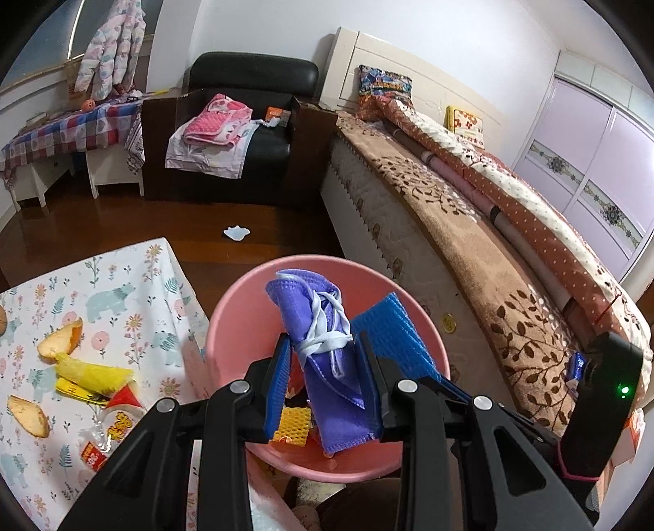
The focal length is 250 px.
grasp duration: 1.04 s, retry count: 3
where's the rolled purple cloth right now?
It's in the pink basin, held between the gripper jaws.
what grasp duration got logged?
1.04 s
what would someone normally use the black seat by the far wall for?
It's for sitting on.
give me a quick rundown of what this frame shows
A gripper holds a rolled purple cloth over a pink basin in a bedroom, with a bed on the right and a table with bread pieces and wrappers on the left.
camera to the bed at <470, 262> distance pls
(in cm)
43.8 cm
